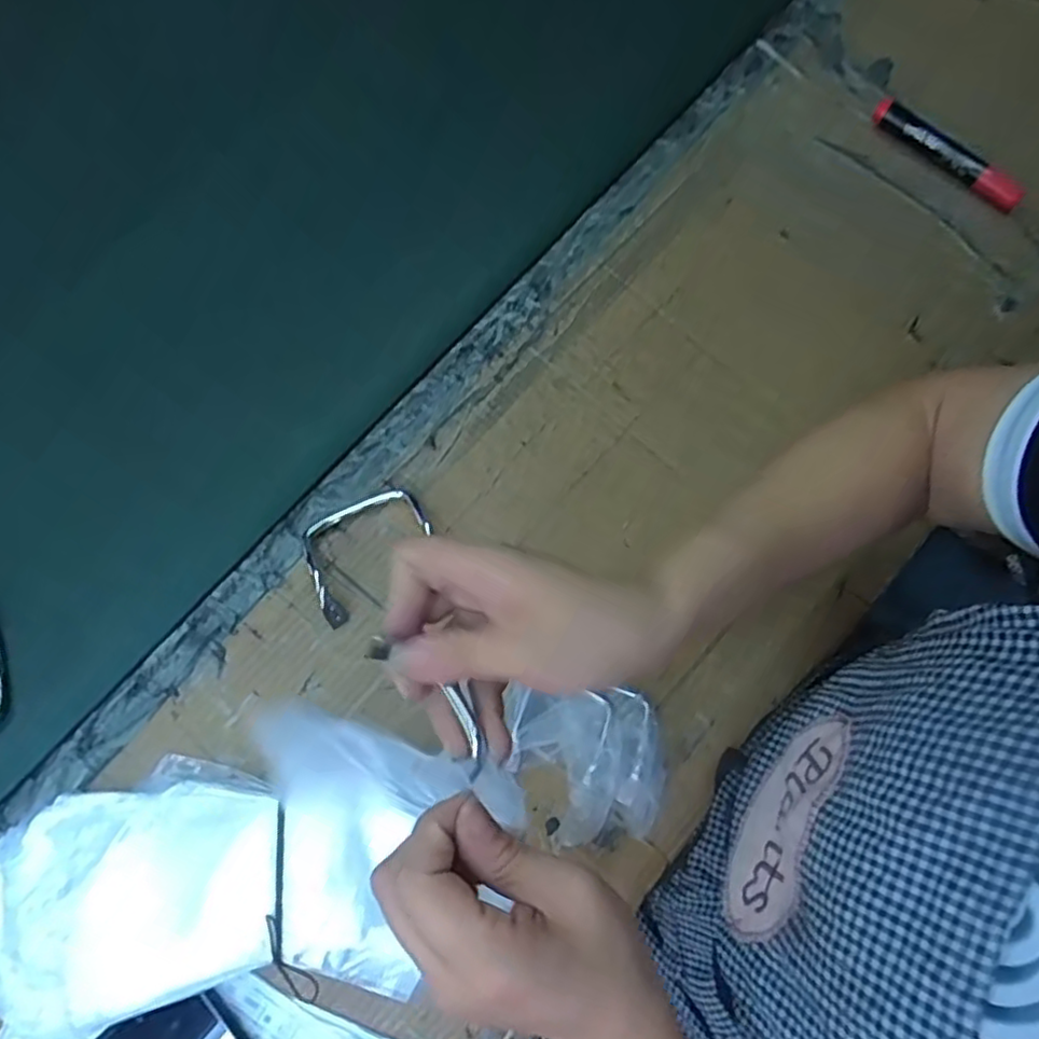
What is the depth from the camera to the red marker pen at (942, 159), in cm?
53.4
